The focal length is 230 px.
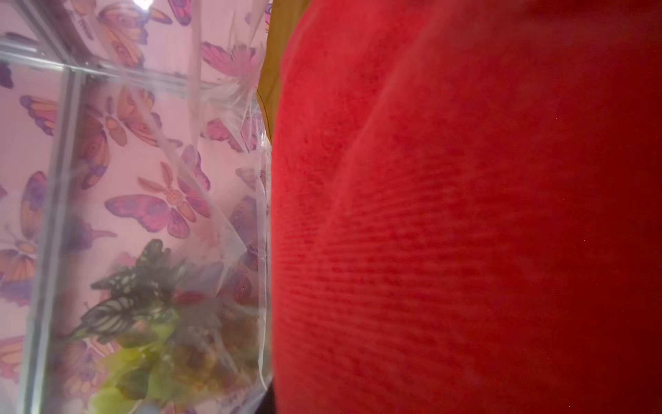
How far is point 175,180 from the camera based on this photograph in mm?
550

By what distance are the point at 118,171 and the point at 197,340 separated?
381 millimetres

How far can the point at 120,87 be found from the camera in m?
0.53

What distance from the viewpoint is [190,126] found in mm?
587

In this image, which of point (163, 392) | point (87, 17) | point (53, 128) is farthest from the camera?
point (53, 128)

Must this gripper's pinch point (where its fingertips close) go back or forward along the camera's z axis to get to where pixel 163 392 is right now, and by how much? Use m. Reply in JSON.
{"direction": "forward", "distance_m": 0.280}

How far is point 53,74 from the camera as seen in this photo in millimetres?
483

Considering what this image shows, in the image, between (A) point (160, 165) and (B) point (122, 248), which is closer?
(B) point (122, 248)

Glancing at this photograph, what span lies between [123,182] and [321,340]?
2.047 feet

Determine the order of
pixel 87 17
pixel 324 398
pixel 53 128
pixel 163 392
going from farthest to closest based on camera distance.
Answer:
pixel 53 128, pixel 87 17, pixel 163 392, pixel 324 398

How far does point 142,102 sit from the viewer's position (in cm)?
54.8

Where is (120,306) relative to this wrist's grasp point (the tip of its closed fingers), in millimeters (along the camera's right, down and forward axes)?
(-300, 90, 243)

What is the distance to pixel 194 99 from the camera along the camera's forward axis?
0.60 m

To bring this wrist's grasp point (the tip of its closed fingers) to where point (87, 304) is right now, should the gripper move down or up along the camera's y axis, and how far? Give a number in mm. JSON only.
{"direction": "down", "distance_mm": 133}

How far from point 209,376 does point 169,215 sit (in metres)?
0.33

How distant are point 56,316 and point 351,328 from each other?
639 mm

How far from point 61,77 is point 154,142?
7.71 inches

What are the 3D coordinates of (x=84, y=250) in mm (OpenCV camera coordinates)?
(-478, 88, 460)

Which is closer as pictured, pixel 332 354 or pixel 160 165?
pixel 332 354

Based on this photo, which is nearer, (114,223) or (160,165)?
(114,223)

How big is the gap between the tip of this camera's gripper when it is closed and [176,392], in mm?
450

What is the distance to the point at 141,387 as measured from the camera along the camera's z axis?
1.202 ft

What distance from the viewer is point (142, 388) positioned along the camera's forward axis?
36.6 centimetres

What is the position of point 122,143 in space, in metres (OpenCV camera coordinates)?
(-0.451, -0.124, 0.517)

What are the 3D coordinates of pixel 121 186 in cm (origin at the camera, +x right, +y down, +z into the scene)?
(-44.1, -3.3, 50.3)

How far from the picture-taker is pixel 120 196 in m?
0.50

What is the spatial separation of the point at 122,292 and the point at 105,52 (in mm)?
480
